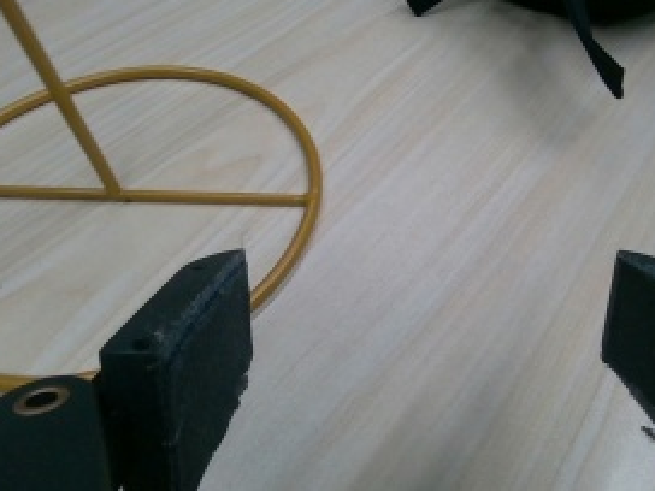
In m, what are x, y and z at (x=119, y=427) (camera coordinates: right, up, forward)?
(-0.027, -0.024, 0.070)

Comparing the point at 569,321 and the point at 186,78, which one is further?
the point at 186,78

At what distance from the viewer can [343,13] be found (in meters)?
0.284

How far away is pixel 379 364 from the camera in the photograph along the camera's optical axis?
0.161m

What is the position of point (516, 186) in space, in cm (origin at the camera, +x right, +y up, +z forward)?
(7.5, 2.3, 20.1)

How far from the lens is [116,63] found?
26.9 cm

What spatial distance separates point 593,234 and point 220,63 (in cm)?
18.9

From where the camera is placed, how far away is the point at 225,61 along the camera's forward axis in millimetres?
263

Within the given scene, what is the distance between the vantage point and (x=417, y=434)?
14.7cm

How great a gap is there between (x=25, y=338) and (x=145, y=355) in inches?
5.27

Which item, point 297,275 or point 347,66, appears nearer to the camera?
point 297,275

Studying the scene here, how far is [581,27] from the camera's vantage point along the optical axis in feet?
0.678

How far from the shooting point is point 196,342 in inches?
3.01

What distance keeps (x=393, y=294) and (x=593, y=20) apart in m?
0.202

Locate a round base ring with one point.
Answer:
[92,203]

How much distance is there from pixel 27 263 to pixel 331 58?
0.159 meters

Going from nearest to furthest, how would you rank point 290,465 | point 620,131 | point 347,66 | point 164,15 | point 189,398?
point 189,398 → point 290,465 → point 620,131 → point 347,66 → point 164,15

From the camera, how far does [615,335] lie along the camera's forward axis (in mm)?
92
